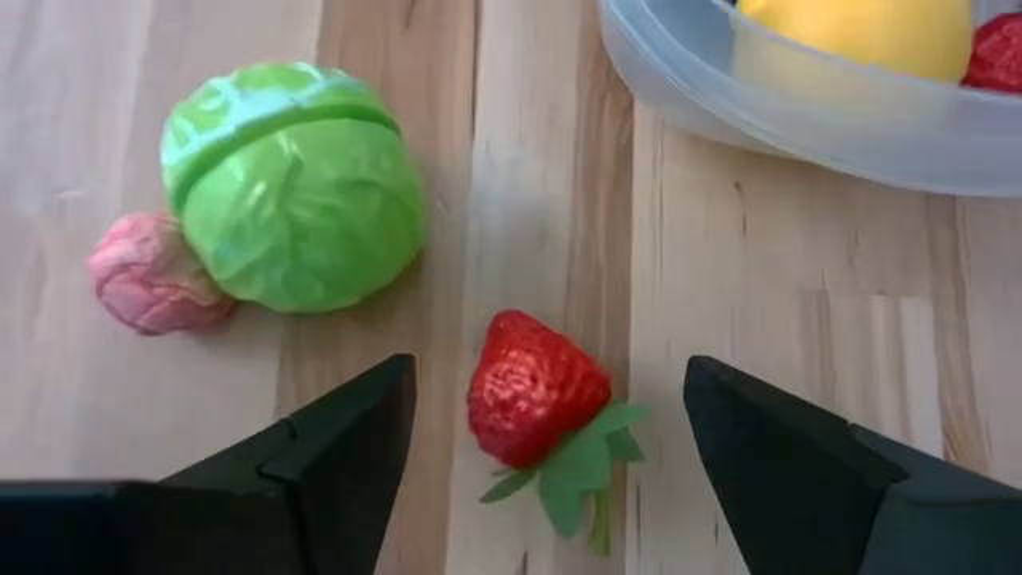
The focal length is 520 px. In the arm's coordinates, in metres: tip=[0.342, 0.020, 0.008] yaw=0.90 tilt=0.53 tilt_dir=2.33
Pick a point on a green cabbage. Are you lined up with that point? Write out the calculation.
Green cabbage: at (296, 208)
Going straight down, the gripper lands at: (562, 382)
Error right in the picture ~ -0.050 m
Error up in the picture ~ 0.031 m
Picture right, in the arm's axes = (cos(yaw), sin(yaw)) = (cos(0.90), sin(0.90)) = (0.622, 0.783)
Picture up, in the arm's axes = (-sin(yaw), cos(yaw)) = (-0.783, 0.622)
Move = error right * picture right + error up * picture up = -0.050 * (0.622, 0.783) + 0.031 * (-0.783, 0.622) = (-0.055, -0.020) m
Target = tip + move = (0.342, 0.020) + (-0.055, -0.020) = (0.287, 0.000) m
Distance to move = sqrt((-0.055)**2 + (-0.020)**2) = 0.059 m
Lined up (within 0.02 m)? 0.059 >= 0.02, so no
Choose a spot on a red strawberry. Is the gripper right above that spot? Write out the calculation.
Red strawberry: at (535, 392)
Going straight down, the gripper lands at: (562, 382)
Error right in the picture ~ -0.007 m
Error up in the picture ~ -0.001 m
Picture right, in the arm's axes = (cos(yaw), sin(yaw)) = (cos(0.90), sin(0.90)) = (0.622, 0.783)
Picture up, in the arm's axes = (-sin(yaw), cos(yaw)) = (-0.783, 0.622)
Move = error right * picture right + error up * picture up = -0.007 * (0.622, 0.783) + (-0.001) * (-0.783, 0.622) = (-0.004, -0.006) m
Target = tip + move = (0.342, 0.020) + (-0.004, -0.006) = (0.338, 0.014) m
Distance to move = sqrt((-0.004)**2 + (-0.006)**2) = 0.007 m
Lined up (within 0.02 m)? 0.007 < 0.02, so yes
